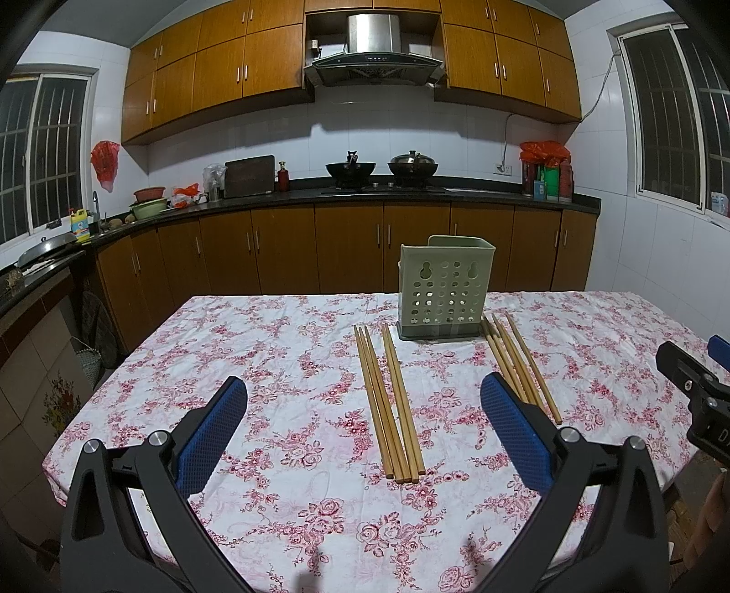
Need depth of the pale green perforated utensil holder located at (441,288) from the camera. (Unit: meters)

0.385 m.

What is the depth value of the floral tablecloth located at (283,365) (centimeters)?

36.2 cm.

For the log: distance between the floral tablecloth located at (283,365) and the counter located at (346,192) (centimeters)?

138.6 cm.

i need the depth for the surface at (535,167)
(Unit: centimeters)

172.7 cm.

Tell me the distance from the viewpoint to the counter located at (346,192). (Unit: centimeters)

156.0 cm.

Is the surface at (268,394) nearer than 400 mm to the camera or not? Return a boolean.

True

